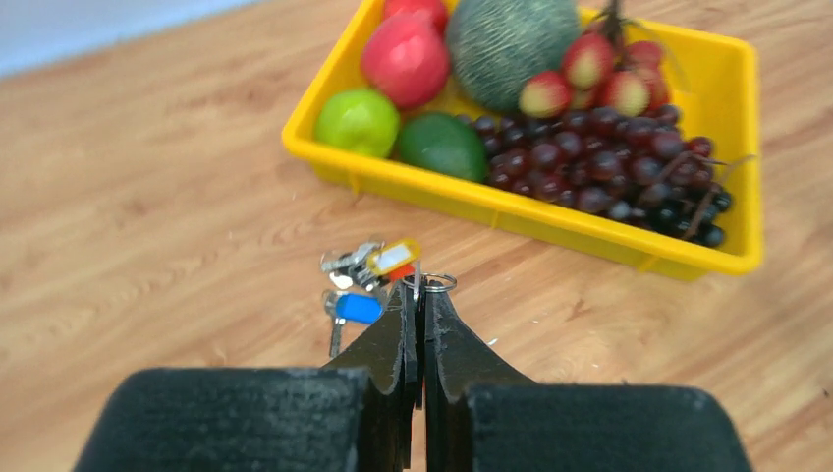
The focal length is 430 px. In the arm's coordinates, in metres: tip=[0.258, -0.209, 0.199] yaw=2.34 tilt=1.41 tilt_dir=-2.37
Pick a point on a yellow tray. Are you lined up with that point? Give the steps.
Yellow tray: pixel (718, 59)
Spot straight below the gripper: (427, 389)
Gap right in the picture ≈ 0.276 m
Gap up in the picture ≈ 0.288 m
Picture right, in the arm's axes = (cos(yaw), sin(yaw)) = (cos(2.34), sin(2.34)) = (-0.696, 0.718)
Picture up, in the arm's axes = (-sin(yaw), cos(yaw)) = (-0.718, -0.696)
Move = gap right × picture right + gap up × picture up = 0.276 × (-0.696, 0.718) + 0.288 × (-0.718, -0.696) = (-0.399, -0.002) m
New position = tip + move = (0.258, -0.209) + (-0.399, -0.002) = (-0.141, -0.211) m
Length of the move = √((-0.399)² + (-0.002)²) = 0.399 m
Lined up (within 0.02 m)? 0.399 ≥ 0.02, so no
